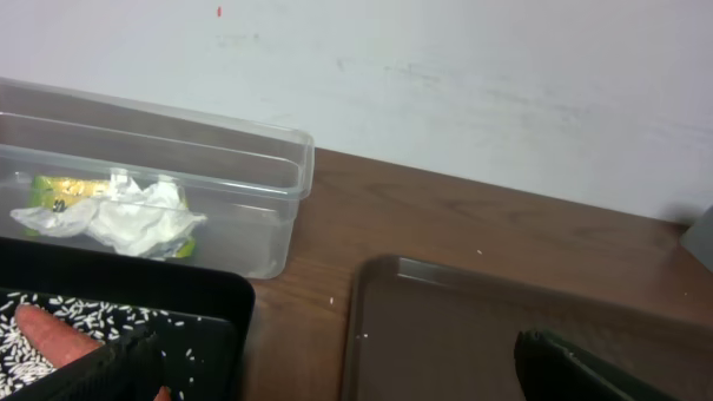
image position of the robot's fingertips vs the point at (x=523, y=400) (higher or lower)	higher
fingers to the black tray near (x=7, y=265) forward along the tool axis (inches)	6.2
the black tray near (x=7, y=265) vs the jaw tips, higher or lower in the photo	higher
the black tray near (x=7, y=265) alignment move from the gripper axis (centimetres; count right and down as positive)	[-23.8, 8.2]
